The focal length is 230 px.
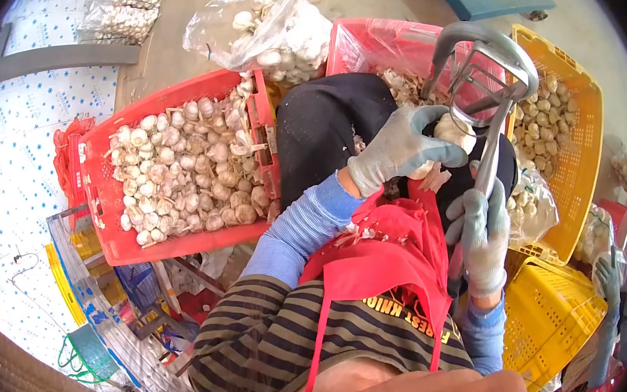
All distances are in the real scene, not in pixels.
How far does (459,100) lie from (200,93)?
2.284 ft

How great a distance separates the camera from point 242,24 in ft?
1.442

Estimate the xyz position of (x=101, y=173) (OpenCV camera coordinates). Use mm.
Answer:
(-690, -87, 519)

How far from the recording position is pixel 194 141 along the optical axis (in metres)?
0.629

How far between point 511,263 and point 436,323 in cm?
55.2

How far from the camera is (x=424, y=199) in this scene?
18.12 inches

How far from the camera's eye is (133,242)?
1.956 ft

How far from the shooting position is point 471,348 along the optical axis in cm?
23.7

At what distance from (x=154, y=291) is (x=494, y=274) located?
1.242m

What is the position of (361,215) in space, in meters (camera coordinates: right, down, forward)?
(0.094, 0.038, 0.451)

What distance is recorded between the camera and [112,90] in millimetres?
1347

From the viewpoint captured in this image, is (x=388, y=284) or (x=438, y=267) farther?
(x=438, y=267)

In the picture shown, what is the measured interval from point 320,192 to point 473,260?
21.8 centimetres

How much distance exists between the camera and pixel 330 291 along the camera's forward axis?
0.783ft

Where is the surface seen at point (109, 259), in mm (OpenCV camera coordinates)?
(-639, 188, 501)

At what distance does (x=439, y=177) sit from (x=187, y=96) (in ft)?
2.122

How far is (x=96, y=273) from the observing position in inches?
42.09

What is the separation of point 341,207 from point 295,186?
0.140 metres

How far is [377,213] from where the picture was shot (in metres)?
0.447
